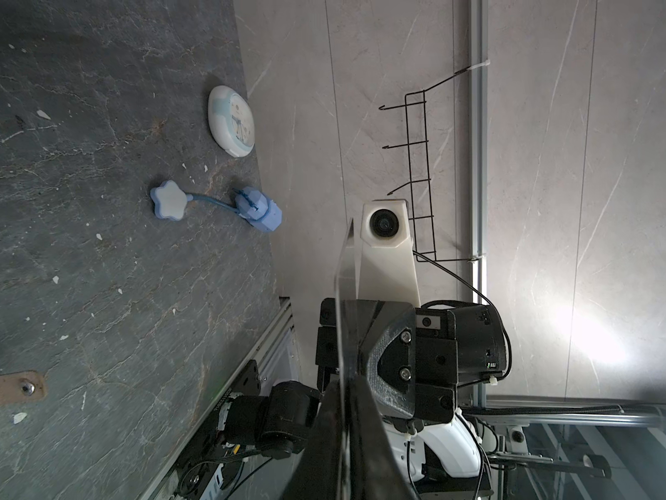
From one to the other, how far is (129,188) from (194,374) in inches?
9.65

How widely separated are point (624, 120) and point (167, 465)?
0.912 meters

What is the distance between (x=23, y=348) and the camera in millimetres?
234

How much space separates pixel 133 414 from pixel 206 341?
124mm

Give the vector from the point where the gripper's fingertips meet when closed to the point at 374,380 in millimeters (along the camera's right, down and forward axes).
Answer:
(16, 12, 41)

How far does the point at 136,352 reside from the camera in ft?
1.069

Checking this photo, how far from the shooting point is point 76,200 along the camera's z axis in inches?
10.67

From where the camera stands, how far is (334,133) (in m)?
0.627

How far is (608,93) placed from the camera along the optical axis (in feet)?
1.614

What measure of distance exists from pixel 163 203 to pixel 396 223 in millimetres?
295

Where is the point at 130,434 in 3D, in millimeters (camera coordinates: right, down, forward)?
(-213, 181, 317)

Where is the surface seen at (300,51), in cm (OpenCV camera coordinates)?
(-7.0, -40.5, 59.6)

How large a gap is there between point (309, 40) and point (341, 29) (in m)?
0.072

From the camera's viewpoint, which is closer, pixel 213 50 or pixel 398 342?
pixel 398 342

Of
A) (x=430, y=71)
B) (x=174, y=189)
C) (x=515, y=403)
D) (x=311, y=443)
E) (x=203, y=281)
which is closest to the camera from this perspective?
(x=311, y=443)

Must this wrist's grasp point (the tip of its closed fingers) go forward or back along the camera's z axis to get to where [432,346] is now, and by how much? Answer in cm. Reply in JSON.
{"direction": "forward", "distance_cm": 10.0}

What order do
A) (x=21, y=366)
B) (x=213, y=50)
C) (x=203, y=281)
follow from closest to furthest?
1. (x=21, y=366)
2. (x=203, y=281)
3. (x=213, y=50)

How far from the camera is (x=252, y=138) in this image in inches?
20.21

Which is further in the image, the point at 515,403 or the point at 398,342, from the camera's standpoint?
the point at 515,403

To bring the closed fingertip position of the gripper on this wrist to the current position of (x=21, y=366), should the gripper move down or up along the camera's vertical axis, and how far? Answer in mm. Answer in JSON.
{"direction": "down", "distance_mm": 37}

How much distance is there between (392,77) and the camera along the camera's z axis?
569 millimetres

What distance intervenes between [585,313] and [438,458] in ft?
1.598

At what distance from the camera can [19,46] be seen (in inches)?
9.10

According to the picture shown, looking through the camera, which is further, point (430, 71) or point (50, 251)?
point (430, 71)

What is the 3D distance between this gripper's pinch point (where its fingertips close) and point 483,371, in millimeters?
210

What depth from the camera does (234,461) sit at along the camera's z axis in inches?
18.76

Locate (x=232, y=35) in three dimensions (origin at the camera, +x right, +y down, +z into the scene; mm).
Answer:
(-194, -391, 537)
